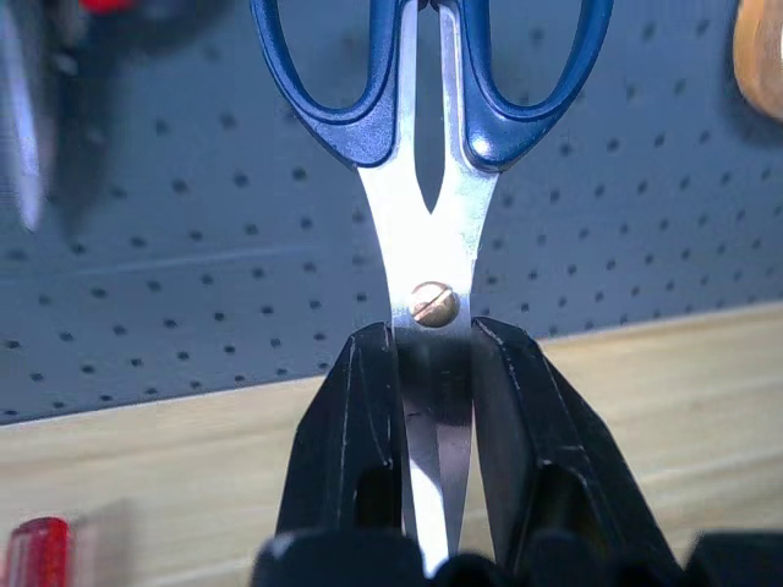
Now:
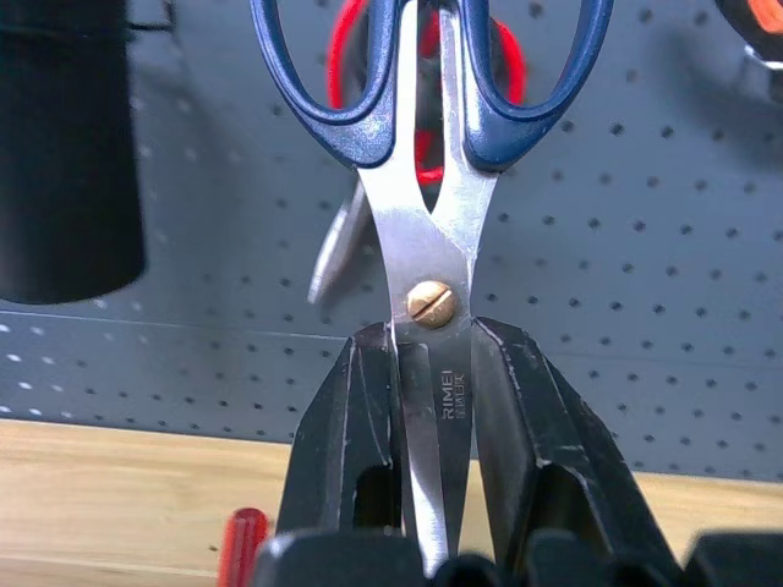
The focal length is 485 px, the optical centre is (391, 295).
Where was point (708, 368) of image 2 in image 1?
[585, 217]
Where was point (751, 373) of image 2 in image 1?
[631, 214]
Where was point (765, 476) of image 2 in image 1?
[648, 317]
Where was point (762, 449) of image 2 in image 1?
[645, 292]
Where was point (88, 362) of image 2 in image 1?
out of view
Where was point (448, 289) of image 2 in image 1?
moved
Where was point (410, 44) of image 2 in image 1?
moved
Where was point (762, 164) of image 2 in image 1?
out of view
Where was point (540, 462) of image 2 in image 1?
on the gripper
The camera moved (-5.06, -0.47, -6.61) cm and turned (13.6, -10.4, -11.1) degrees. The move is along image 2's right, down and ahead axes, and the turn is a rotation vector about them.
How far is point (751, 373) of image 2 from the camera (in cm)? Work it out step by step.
In image 1: (631, 214)
Lens distortion: too large to triangulate
Depth ≈ 29.2 cm
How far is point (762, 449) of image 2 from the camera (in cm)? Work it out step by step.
In image 1: (645, 292)
Lens distortion: too large to triangulate
Depth ≈ 32.1 cm
